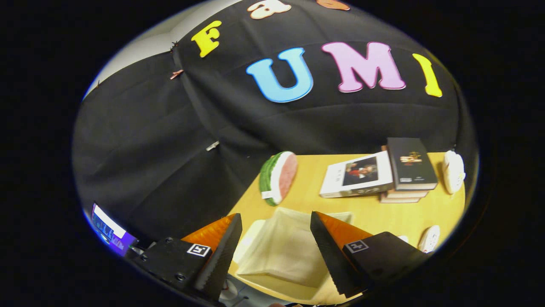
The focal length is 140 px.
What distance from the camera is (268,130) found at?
88.6cm

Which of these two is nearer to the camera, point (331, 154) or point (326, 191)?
point (326, 191)

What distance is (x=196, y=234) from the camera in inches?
3.39

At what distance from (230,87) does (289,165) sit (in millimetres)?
697

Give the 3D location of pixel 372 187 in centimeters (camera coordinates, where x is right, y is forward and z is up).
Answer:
(30.6, 36.0, -10.4)

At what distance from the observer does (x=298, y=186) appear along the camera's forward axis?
0.646 metres

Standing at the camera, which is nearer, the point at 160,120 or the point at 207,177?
the point at 160,120

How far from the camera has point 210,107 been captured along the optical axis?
93.3 cm

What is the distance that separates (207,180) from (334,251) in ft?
3.608

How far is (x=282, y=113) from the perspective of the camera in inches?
30.84

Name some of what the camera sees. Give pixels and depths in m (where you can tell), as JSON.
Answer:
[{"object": "toy watermelon slice", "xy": [279, 177], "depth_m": 0.588}, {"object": "wooden table", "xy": [383, 213], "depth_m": 0.338}, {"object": "lit screen", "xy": [108, 230]}]

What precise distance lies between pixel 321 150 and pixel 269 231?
0.650 meters

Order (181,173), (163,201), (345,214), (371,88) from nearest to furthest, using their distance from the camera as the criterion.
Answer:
(345,214), (371,88), (163,201), (181,173)

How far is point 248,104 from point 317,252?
931 millimetres

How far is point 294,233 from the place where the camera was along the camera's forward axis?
1.355 feet

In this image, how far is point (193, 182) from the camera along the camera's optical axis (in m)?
0.899

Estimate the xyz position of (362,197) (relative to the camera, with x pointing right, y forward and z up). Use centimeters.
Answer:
(32.7, 43.8, -16.8)

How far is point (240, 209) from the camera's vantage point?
0.656m
